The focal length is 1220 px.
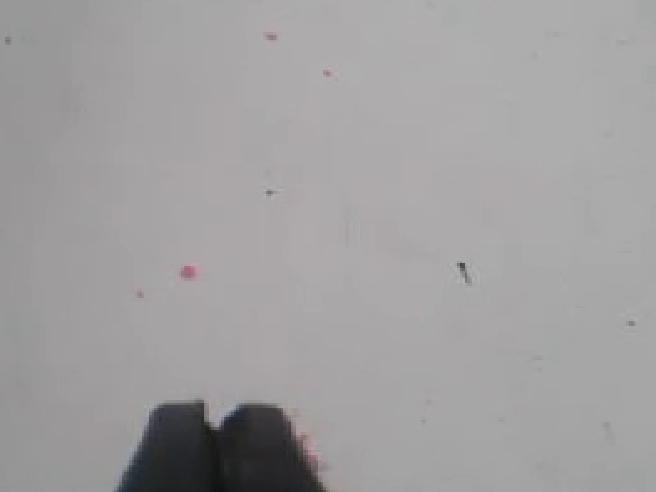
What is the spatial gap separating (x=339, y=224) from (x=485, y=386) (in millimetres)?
57

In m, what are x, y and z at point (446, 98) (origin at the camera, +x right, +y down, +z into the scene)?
(0.035, -0.044, 0.368)

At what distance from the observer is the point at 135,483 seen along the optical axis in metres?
0.10

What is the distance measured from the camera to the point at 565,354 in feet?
1.02

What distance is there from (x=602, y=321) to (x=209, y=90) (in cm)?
12.3

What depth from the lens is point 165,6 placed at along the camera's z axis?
1.211 ft

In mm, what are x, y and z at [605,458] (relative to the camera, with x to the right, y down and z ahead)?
(62, 48, 291)

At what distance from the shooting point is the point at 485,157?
1.158 ft

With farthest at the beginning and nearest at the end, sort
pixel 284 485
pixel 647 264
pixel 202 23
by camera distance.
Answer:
1. pixel 202 23
2. pixel 647 264
3. pixel 284 485

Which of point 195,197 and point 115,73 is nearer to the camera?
point 195,197

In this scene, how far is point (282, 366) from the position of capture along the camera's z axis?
11.32 inches

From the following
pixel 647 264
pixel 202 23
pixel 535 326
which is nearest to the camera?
pixel 535 326

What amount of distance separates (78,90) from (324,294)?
0.306 feet

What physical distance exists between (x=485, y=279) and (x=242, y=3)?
12.2 centimetres

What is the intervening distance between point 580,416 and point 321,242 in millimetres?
75

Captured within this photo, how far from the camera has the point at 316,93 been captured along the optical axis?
35.6 centimetres

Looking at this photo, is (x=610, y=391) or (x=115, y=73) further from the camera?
(x=115, y=73)

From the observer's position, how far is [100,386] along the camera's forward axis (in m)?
0.27

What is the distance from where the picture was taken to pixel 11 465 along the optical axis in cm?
25.5

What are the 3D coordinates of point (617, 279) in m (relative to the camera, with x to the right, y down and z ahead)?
(0.075, 0.008, 0.331)

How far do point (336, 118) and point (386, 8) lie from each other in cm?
5.9

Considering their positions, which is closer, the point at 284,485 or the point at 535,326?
the point at 284,485

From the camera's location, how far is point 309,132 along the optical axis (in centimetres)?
34.4
